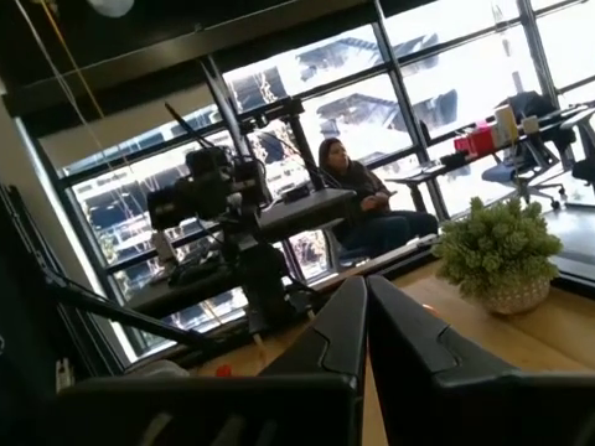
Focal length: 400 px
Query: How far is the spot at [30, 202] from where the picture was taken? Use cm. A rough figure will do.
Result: 340 centimetres
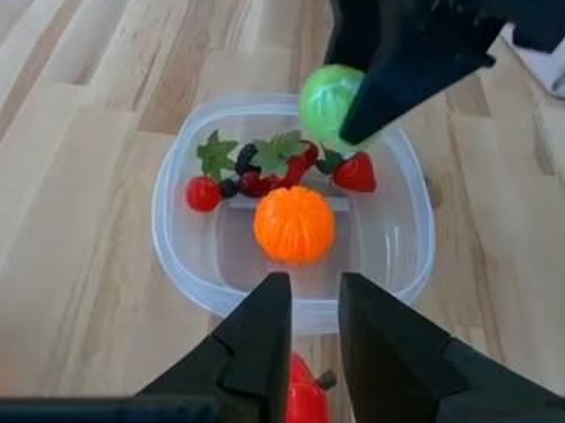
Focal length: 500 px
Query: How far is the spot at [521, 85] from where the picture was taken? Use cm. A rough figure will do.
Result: 49 centimetres
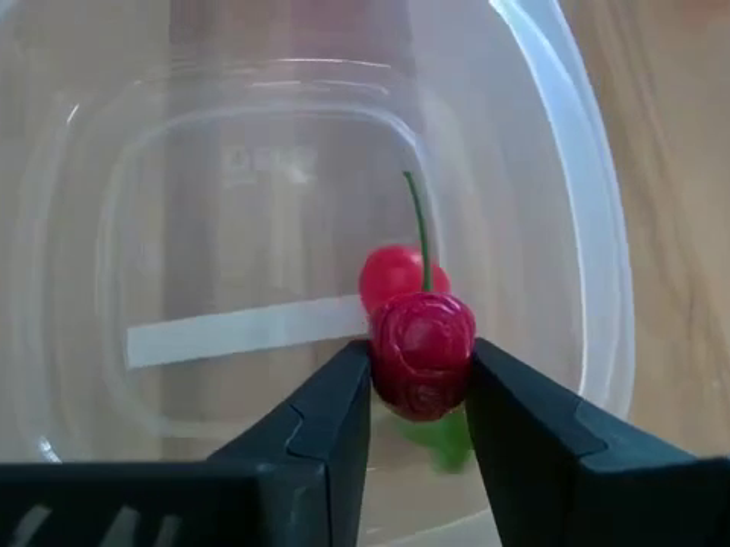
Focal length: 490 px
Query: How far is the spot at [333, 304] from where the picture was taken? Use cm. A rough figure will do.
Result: 15 centimetres
